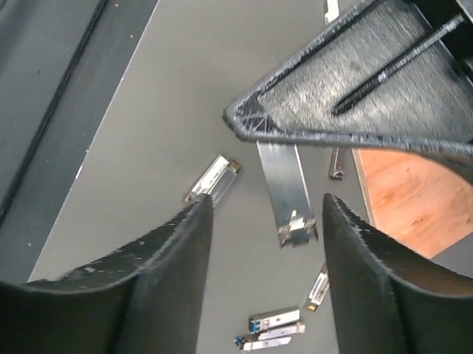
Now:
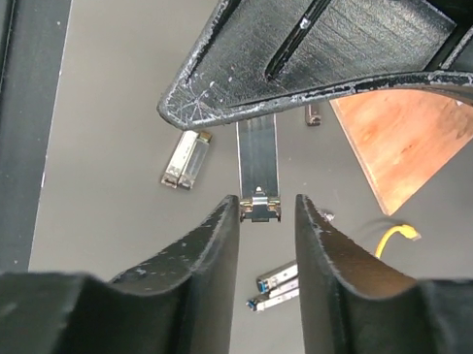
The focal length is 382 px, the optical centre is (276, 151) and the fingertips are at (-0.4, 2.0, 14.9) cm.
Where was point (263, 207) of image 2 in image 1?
[301, 230]
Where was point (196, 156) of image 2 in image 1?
[223, 183]
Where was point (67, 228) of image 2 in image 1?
[87, 223]
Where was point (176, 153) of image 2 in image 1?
[204, 176]
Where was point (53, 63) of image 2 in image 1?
[118, 69]
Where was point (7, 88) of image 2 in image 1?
[70, 82]
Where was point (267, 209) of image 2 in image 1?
[305, 232]
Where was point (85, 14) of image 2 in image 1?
[157, 33]
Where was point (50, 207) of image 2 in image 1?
[77, 200]
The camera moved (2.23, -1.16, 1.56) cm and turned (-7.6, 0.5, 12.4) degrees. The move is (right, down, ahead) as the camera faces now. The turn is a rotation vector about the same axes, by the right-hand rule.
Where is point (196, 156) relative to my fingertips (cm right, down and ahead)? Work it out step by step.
Same point in image 1: (223, 183)
Lens distortion: small
Corrected for the turn = (223, 183) rotated by (7.6, -0.5, -12.4) degrees = (222, 144)
Shift in x = 222 - 196 = 26 px
Pixels from centre = 222 - 276 = -54 px
Depth = (focal length * move right - pixels from centre * move ahead) / shift = (382 * 2.23 - (-54) * 1.56) / 26 = (851.86 - (-84.24)) / 26 = 936.1 / 26 = 36.0 cm
Right of the camera = (x - centre x) * depth / focal length = (196 - 276) * 36.0 / 382 = -7.5 cm
Down from the camera = (y - centre y) * depth / focal length = (156 - 151) * 36.0 / 382 = 0.5 cm
From the fingertips = (right, down, depth) - fingertips = (-7.5, 0.5, 36.0) - (-0.4, 2.0, 14.9) = (-7.1, -1.5, 21.1) cm
Between the fingers? no
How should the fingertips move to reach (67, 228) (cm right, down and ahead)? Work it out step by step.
Same point in image 1: (87, 223)
Lens distortion: small
Corrected for the turn = (87, 223) rotated by (7.6, -0.5, -12.4) degrees = (101, 210)
Shift in x = 101 - 67 = 34 px
Pixels from centre = 101 - 276 = -175 px
Depth = (focal length * move right - pixels from centre * move ahead) / shift = (382 * 2.23 - (-175) * 1.56) / 34 = (851.86 - (-273)) / 34 = 1124.86 / 34 = 33.1 cm
Right of the camera ≈ -18.3 cm
Down from the camera ≈ 6.7 cm
From the fingertips = (right, down, depth) - fingertips = (-18.3, 6.7, 33.1) - (-0.4, 2.0, 14.9) = (-17.9, 4.7, 18.2) cm
Between the fingers? no
